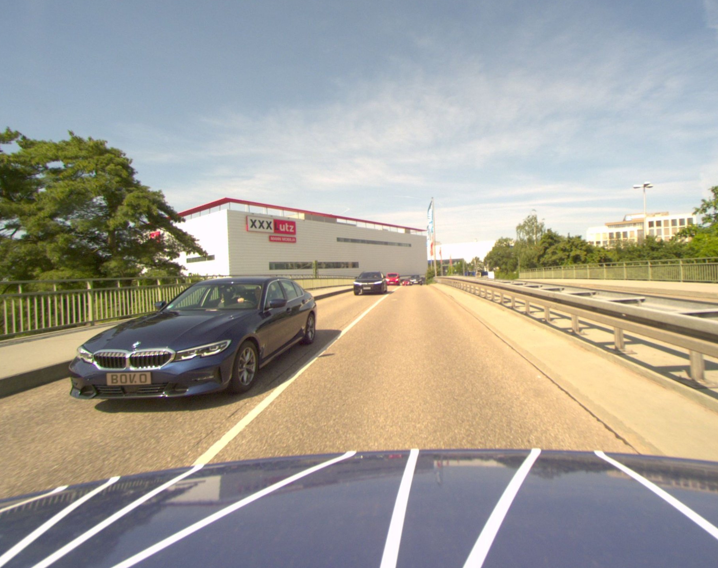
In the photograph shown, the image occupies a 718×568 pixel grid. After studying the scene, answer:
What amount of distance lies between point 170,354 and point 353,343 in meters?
4.32

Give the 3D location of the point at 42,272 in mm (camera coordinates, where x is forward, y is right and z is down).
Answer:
(17572, -13034, -535)

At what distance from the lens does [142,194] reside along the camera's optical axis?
59.1 ft

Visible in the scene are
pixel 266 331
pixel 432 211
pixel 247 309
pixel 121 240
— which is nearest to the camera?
pixel 266 331

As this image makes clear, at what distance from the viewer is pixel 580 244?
1288 inches

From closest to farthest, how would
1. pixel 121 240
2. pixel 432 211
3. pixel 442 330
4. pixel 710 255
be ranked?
pixel 442 330 < pixel 710 255 < pixel 121 240 < pixel 432 211

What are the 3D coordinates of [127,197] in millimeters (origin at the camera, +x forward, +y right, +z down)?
(17445, -9830, -3794)

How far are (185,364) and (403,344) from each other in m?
4.47

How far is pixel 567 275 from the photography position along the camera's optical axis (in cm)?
2982

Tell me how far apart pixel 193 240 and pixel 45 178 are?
21.4ft

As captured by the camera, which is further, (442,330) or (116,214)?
(116,214)

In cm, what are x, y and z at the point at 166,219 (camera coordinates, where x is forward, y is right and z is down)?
(2131, -1009, -351)

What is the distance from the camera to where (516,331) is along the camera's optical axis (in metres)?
7.43

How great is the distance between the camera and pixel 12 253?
17116 mm

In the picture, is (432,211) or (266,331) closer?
(266,331)

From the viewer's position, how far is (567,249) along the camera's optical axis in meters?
33.6

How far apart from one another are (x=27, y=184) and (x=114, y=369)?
18775 mm

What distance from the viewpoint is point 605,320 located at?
3.88 metres

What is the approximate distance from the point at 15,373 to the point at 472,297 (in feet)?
45.2

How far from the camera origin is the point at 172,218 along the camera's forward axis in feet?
70.1

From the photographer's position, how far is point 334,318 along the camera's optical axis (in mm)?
12518

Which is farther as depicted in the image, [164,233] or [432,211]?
[432,211]

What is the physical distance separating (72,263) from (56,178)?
3.64 meters
